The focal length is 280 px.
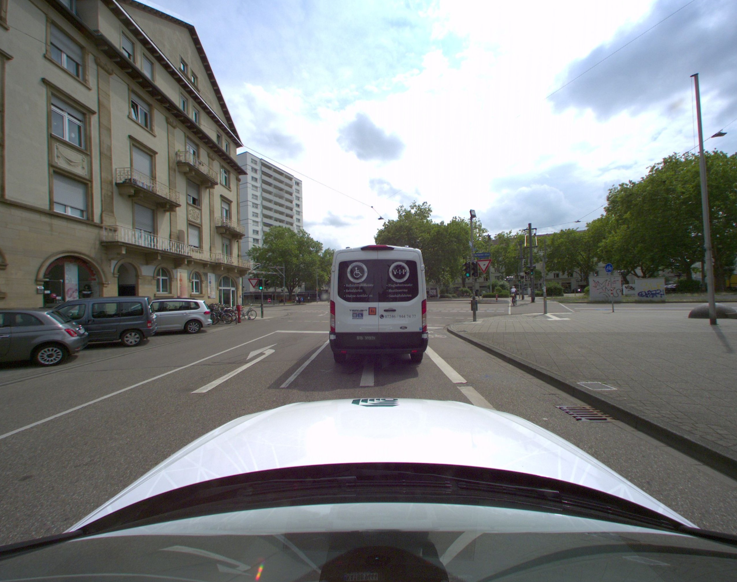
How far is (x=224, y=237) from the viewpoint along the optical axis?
28.2 m

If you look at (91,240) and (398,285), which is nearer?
(398,285)

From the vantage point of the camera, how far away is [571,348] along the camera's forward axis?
6.55 m

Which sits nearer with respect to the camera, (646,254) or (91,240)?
(91,240)

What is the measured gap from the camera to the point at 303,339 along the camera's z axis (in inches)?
405

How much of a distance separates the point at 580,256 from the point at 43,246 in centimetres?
9062

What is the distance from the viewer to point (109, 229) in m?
15.5

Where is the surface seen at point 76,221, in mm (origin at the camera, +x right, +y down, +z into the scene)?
(-14379, -3371, 14027)

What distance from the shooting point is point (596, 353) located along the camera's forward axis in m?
5.82

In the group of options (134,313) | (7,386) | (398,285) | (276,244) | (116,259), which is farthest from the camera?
(276,244)

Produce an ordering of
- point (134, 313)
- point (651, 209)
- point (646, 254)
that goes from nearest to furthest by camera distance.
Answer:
1. point (134, 313)
2. point (646, 254)
3. point (651, 209)

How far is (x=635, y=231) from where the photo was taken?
4512cm

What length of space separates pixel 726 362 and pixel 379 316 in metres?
5.90

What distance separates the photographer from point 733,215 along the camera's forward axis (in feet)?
117

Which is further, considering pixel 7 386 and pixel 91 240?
pixel 91 240

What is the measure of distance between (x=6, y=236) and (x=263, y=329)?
34.2ft

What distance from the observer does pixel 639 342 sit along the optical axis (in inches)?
263

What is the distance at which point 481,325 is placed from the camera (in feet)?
38.9

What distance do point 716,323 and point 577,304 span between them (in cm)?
1450

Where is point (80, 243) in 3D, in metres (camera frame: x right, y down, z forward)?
(-14.47, -2.35, 14.27)

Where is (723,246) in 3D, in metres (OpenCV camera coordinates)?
(52.22, -6.41, 40.98)

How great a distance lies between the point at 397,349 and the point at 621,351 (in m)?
4.83

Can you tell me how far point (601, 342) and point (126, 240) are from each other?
23.0 m
